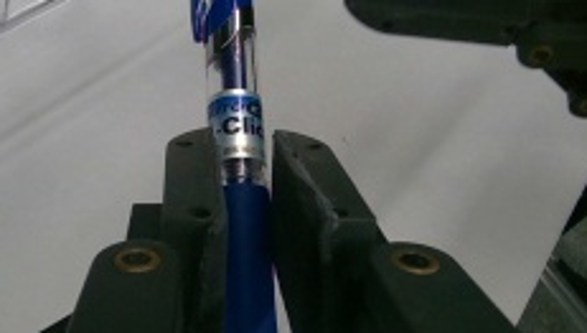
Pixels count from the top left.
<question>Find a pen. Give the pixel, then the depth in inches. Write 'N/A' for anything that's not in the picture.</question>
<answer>(235, 21), 4.5 inches</answer>
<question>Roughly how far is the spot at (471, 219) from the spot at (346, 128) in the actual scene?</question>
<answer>About 3.2 inches</answer>
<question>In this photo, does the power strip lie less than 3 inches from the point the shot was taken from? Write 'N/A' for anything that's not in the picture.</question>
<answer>N/A</answer>
